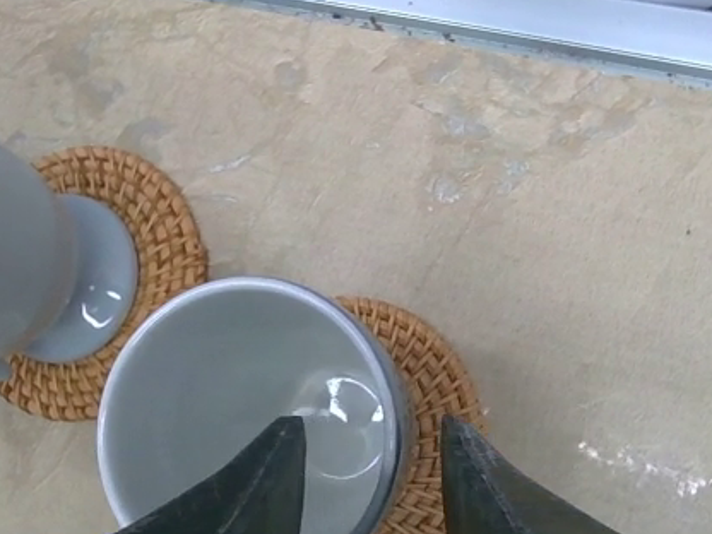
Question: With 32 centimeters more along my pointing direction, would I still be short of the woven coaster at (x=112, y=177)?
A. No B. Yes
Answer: A

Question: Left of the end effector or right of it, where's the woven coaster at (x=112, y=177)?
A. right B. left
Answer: B

